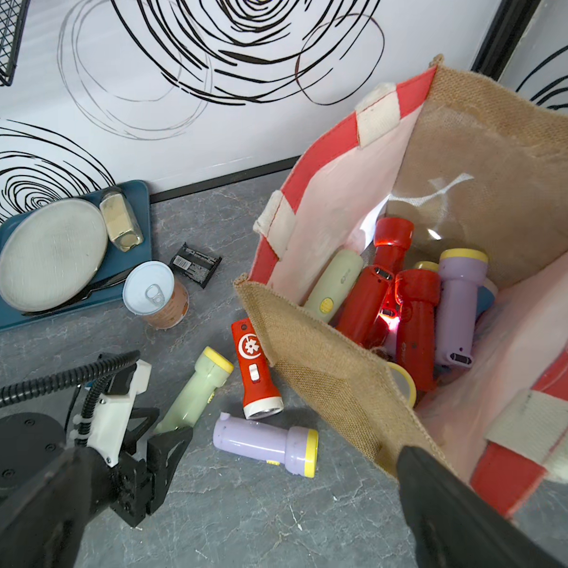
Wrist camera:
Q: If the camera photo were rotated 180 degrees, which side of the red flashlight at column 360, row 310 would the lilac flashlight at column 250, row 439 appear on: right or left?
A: right
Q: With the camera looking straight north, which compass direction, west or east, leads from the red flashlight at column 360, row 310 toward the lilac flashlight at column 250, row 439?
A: west
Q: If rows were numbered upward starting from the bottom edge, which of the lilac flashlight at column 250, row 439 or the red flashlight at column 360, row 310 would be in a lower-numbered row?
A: the lilac flashlight
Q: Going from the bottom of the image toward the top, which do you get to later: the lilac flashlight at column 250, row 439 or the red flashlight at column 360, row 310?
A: the red flashlight
